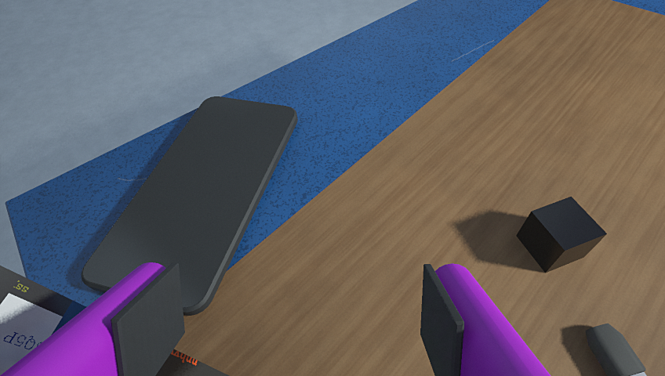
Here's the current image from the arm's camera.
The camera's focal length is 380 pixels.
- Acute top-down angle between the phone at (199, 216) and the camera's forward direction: 20°
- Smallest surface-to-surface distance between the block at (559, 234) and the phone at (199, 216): 0.152m
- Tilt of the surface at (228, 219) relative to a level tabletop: 0°
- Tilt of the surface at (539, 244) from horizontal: 90°
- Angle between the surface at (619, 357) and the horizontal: 1°
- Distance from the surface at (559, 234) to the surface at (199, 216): 0.195m
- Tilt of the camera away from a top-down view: 38°
